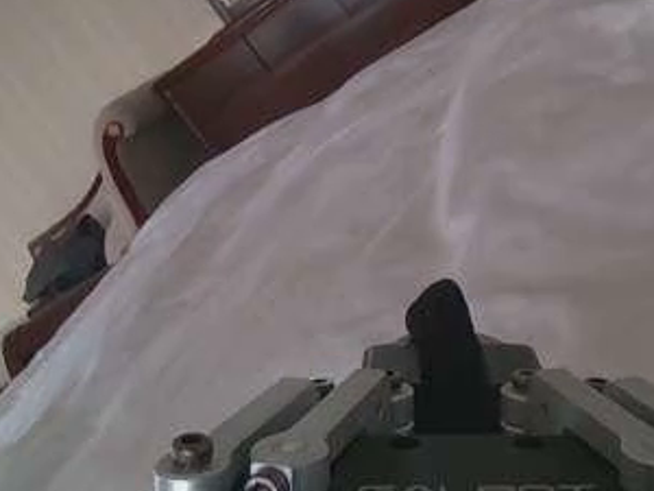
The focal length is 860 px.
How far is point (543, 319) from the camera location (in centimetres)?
36.4

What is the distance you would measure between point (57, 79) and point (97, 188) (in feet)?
1.633

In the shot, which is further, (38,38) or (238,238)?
(38,38)

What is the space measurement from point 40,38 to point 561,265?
3.646m

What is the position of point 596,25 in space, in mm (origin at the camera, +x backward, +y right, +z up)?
(-634, 208, 170)

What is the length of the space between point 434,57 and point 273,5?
198.1cm

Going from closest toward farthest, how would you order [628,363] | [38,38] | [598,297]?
[628,363] → [598,297] → [38,38]

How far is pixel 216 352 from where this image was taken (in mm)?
582

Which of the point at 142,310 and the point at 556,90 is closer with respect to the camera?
the point at 556,90

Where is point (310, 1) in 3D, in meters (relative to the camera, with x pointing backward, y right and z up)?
(-2.927, -0.055, 0.850)

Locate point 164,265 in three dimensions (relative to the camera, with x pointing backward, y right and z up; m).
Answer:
(-0.952, -0.174, -0.020)

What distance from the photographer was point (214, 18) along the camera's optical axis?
3.503m

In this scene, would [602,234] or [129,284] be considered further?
[129,284]

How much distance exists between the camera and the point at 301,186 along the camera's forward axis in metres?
0.889

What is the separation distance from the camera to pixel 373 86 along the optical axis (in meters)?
1.182

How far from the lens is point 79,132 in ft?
12.488

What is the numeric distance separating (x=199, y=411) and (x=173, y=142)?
292.1cm

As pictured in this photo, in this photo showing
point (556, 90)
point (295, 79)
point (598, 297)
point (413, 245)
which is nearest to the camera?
point (598, 297)

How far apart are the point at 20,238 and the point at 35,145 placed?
473 mm

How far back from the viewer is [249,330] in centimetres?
57.8

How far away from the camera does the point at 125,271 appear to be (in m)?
1.182

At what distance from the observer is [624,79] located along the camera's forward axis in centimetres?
52.1

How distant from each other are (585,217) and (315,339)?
17.2 centimetres
